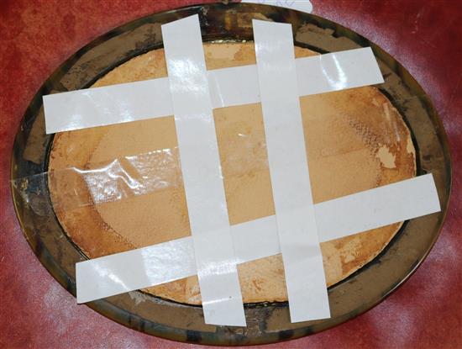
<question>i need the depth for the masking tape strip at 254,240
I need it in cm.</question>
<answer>around 42.0 cm</answer>
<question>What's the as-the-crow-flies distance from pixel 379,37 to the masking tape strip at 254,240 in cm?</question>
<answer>around 16.9 cm</answer>
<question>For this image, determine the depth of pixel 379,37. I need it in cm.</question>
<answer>around 46.2 cm</answer>
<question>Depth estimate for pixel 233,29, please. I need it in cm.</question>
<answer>around 43.2 cm</answer>
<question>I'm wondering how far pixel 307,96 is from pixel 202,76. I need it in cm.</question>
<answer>around 6.9 cm</answer>
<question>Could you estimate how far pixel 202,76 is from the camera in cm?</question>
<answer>around 42.9 cm</answer>
